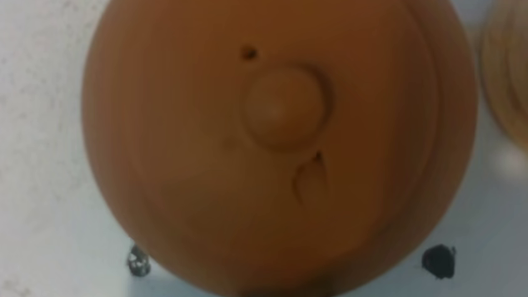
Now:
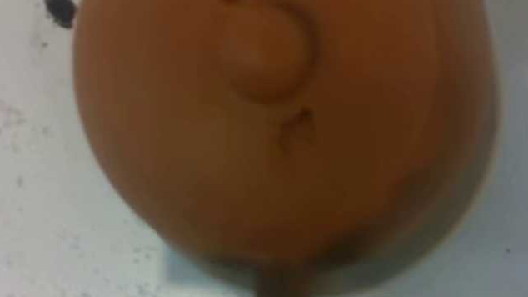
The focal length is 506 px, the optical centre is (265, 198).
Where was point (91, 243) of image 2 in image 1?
out of view
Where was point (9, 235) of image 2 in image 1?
out of view
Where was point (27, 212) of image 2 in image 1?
out of view
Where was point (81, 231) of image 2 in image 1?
out of view
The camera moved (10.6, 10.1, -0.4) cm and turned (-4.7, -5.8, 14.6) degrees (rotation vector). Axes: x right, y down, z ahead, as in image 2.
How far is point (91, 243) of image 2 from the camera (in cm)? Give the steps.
In image 1: out of view, so can't triangulate
Estimated depth ≈ 17.5 cm
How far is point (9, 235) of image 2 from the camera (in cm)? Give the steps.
In image 1: out of view, so can't triangulate
Estimated depth ≈ 17.8 cm
